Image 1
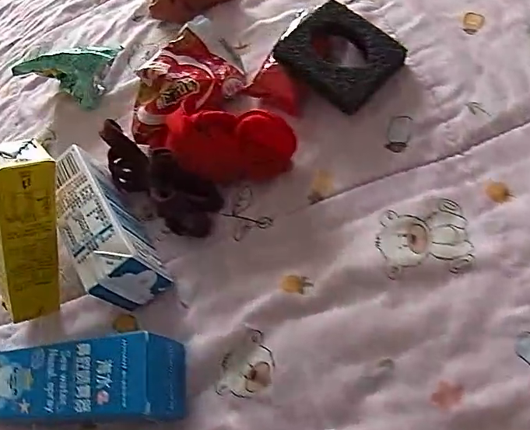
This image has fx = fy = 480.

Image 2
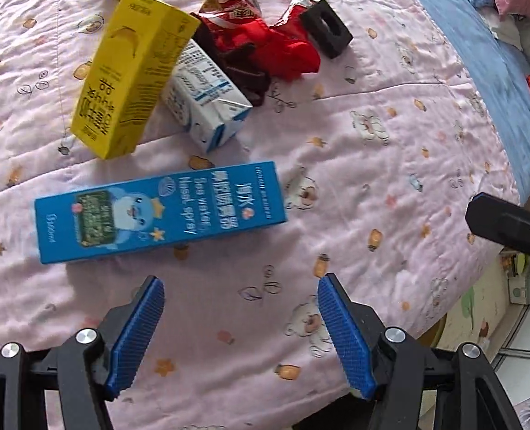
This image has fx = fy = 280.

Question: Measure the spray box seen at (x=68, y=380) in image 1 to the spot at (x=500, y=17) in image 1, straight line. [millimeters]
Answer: Estimated: 388 millimetres.

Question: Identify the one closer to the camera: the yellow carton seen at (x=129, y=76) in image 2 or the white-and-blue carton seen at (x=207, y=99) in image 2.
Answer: The yellow carton is nearer the lens.

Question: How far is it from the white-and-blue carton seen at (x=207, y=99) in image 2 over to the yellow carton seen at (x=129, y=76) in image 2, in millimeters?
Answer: About 60 millimetres apart.

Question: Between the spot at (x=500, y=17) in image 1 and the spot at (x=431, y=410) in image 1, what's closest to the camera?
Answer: That's the spot at (x=431, y=410) in image 1.

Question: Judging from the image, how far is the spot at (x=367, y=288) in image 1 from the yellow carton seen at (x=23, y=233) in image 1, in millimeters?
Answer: My estimate is 210 millimetres.

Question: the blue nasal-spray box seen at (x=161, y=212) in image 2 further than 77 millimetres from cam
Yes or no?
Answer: Yes.

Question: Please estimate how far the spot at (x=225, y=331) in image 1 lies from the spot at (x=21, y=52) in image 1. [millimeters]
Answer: The distance is about 452 millimetres.

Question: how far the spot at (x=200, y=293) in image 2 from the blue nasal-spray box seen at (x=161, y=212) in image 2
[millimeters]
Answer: My estimate is 80 millimetres.

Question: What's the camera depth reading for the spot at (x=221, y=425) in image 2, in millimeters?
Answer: It's 203 millimetres away.

